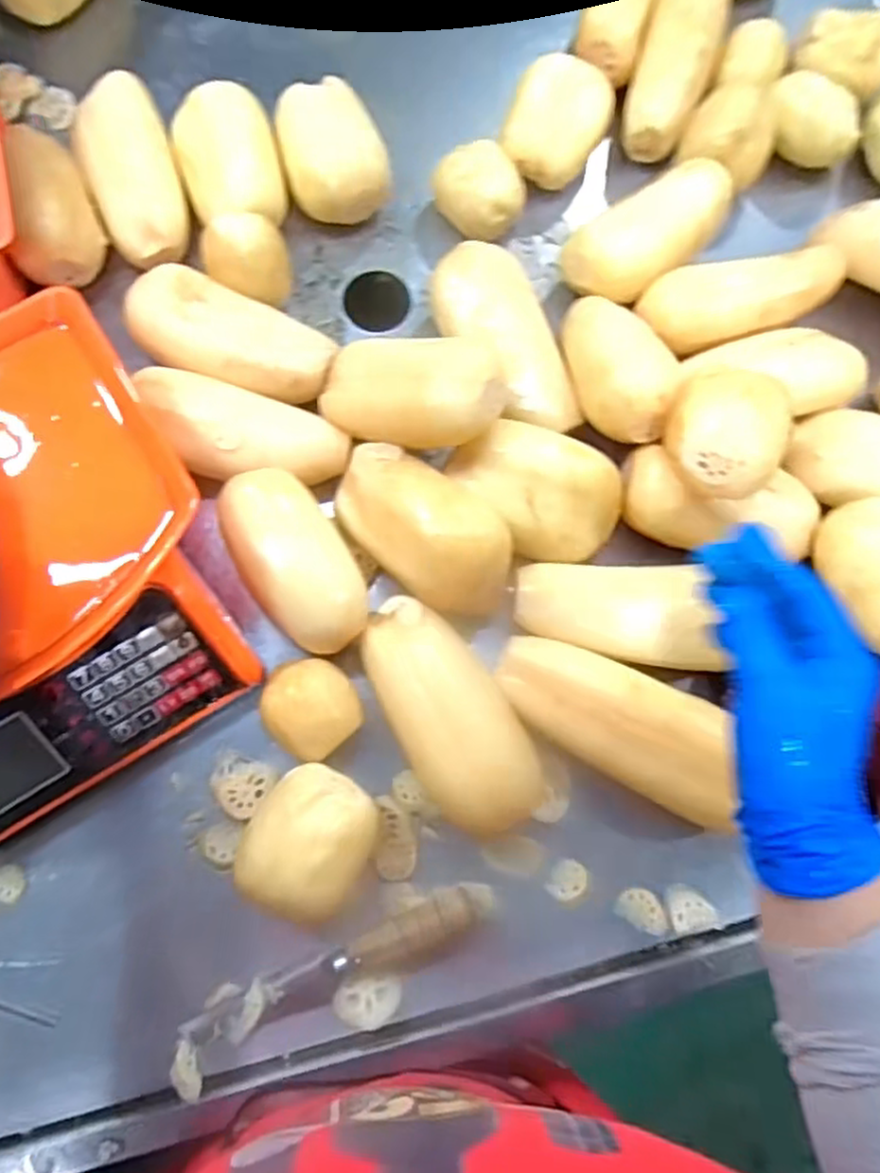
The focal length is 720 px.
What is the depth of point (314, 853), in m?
0.44
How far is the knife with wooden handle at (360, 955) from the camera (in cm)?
45.8
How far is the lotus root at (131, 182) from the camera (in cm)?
59.7
